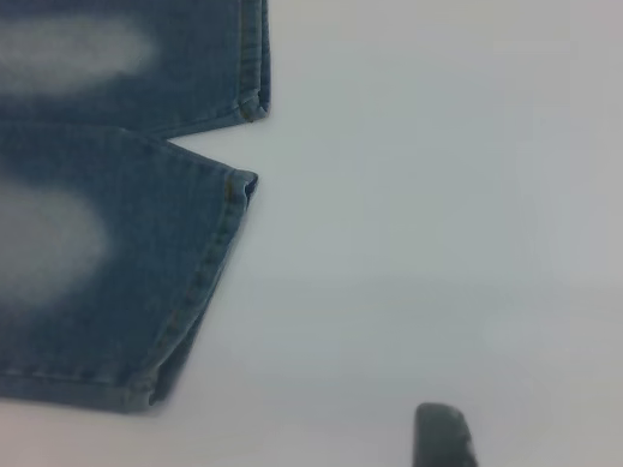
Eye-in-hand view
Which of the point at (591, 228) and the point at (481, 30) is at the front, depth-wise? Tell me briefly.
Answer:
The point at (591, 228), by the look of it.
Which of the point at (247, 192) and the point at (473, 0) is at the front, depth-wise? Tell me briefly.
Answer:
The point at (247, 192), by the look of it.
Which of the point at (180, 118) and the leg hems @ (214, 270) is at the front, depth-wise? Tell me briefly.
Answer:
The leg hems @ (214, 270), by the look of it.
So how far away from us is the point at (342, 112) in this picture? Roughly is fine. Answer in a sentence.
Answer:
That's 58 cm.
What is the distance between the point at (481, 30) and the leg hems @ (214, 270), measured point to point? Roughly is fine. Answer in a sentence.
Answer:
My estimate is 31 cm.
